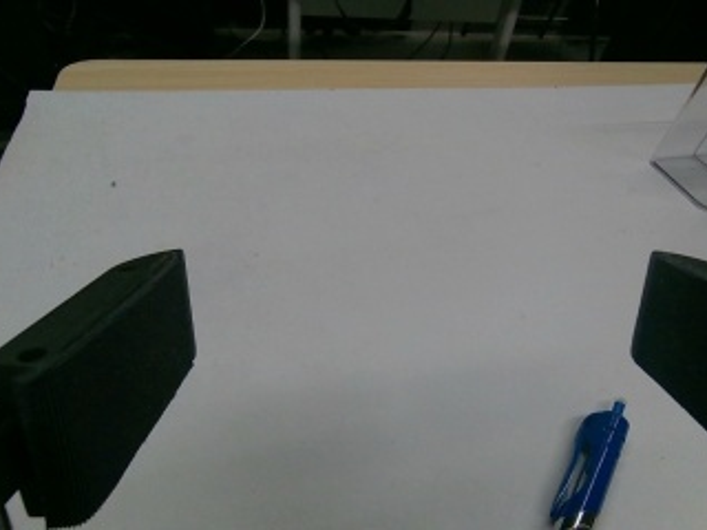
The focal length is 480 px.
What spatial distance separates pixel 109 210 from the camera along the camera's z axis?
25.5 cm

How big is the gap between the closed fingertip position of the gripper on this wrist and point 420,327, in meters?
0.111

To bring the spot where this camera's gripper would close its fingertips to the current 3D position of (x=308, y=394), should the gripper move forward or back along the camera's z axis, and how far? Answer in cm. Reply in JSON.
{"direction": "forward", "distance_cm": 8.1}

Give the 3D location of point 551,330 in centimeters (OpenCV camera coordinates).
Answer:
(9.4, 3.1, 22.2)

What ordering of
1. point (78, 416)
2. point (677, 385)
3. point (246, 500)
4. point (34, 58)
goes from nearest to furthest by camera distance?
1. point (78, 416)
2. point (677, 385)
3. point (246, 500)
4. point (34, 58)

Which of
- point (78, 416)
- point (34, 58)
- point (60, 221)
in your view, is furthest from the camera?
point (34, 58)

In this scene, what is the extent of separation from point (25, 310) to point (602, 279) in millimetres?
274

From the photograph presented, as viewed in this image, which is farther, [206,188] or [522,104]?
[522,104]

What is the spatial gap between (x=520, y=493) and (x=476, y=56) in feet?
6.218

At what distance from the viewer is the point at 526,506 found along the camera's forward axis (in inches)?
6.53

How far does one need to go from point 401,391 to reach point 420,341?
0.028 m

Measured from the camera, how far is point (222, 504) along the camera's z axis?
16.2 cm

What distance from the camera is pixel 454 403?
0.193m

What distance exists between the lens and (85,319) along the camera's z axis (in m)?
0.069

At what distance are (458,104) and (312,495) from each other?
304 mm

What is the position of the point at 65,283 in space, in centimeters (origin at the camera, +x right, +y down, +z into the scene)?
(-12.8, 0.8, 22.1)

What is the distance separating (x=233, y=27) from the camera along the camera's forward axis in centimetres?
156.6

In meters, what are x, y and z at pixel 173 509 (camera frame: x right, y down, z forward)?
(-0.059, 0.080, 0.160)

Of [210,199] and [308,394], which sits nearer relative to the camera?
[308,394]

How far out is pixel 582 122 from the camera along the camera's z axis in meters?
0.369

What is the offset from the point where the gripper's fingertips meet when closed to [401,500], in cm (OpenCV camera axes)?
(0.0, 8.0, 5.5)

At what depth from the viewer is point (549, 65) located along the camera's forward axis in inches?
19.10

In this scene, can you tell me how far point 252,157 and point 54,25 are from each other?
1514mm

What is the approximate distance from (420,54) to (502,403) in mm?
1862

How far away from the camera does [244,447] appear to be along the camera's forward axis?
17.5 centimetres

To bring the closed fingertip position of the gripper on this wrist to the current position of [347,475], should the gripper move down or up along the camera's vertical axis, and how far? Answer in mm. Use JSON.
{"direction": "down", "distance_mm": 73}

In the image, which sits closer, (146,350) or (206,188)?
(146,350)
